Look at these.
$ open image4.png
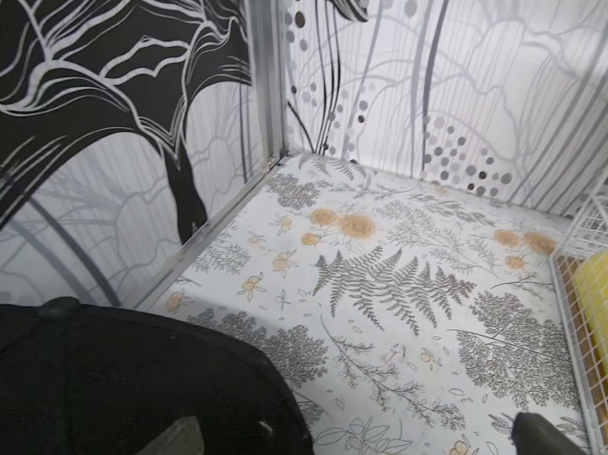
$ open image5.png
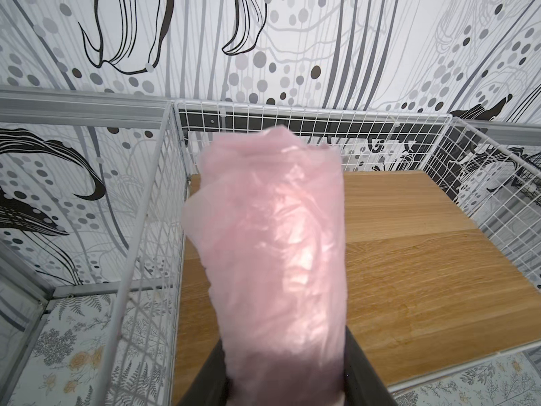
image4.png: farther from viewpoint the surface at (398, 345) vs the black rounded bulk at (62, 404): The surface at (398, 345)
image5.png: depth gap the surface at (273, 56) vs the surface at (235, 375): 23.6 cm
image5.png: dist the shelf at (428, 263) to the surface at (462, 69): 33.2 cm
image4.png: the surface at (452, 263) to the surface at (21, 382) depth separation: 18.2 cm
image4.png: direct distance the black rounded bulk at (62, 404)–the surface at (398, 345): 20.5 cm
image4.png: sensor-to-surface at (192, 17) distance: 34.6 cm
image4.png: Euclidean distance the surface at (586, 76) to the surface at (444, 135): 16.1 cm
